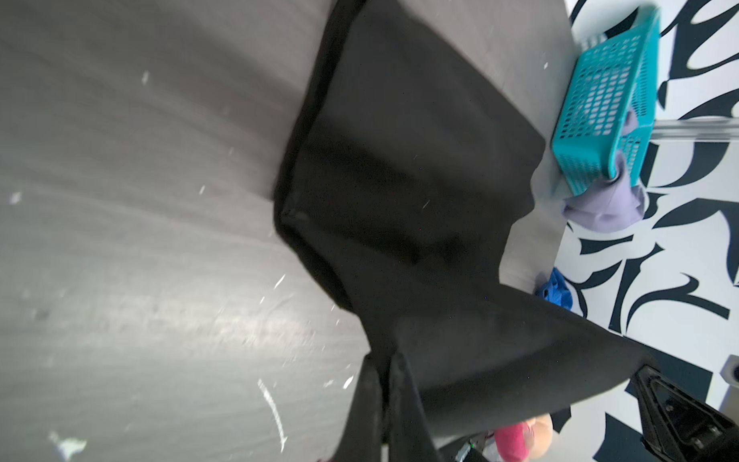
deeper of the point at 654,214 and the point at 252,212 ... The point at 654,214.
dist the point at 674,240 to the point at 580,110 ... 0.40 m.
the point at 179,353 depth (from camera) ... 0.18 m.
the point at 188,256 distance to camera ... 0.17 m.
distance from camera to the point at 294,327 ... 0.23 m.
